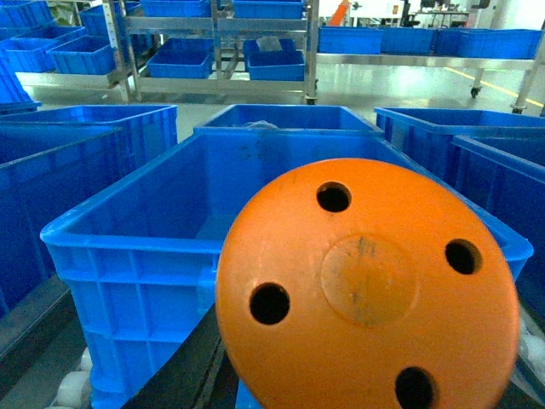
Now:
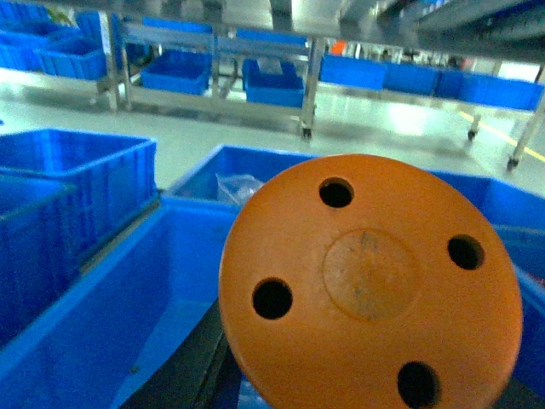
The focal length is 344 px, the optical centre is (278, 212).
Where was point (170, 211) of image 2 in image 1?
[203, 135]
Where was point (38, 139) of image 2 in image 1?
[74, 114]
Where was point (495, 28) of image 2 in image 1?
out of view
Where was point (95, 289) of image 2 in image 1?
[164, 165]
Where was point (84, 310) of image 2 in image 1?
[159, 175]
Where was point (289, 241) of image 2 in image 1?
moved
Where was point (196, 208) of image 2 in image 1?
[223, 132]
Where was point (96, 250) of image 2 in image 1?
hidden
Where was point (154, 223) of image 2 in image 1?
[193, 140]
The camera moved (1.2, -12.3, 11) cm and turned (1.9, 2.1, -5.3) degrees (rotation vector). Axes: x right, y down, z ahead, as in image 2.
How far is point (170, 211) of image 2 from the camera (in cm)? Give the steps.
Same point in image 1: (203, 135)
Lens distortion: small
Without the rotation = (203, 135) rotated by (-1.9, -2.1, 5.3) degrees = (197, 139)
Shift in y = 139 - 211 = -72 px
Pixels from centre = 139 - 212 = -73 px
Depth = (focal length · move down - pixels from centre · move ahead) / shift = (344 · (-12.3) - (-73) · 11) / (-72) = (-4231.2 - (-803)) / (-72) = -3428.2 / (-72) = 47.6 cm
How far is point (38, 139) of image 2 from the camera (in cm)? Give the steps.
Same point in image 1: (74, 114)
Lens distortion: small
Without the rotation = (74, 114) rotated by (-1.9, -2.1, 5.3) degrees = (68, 105)
Shift in y = 105 - 139 = -34 px
Pixels from centre = 105 - 212 = -107 px
Depth = (focal length · move down - pixels from centre · move ahead) / shift = (344 · (-12.3) - (-107) · 11) / (-34) = (-4231.2 - (-1177)) / (-34) = -3054.2 / (-34) = 89.8 cm
